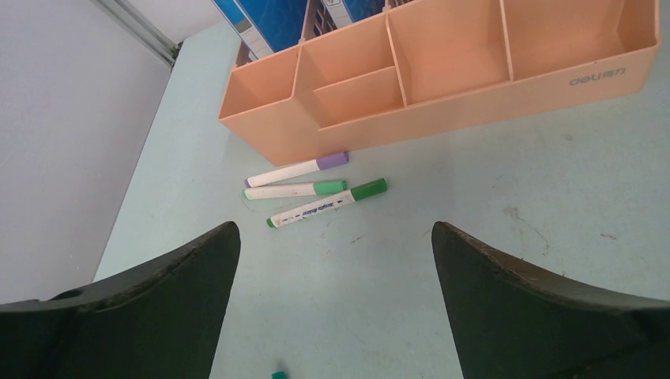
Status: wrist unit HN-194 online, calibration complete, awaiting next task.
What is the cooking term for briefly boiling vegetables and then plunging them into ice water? Blanching
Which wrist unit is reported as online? HN-194
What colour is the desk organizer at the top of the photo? The organizer is a peach or light orange colour.
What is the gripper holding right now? The gripper isn't holding anything; there is nothing between its fingers.
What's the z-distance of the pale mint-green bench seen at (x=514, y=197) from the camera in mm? The pale mint-green bench seen at (x=514, y=197) sits about 249mm away.
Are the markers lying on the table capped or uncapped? The markers lying on the table are capped.
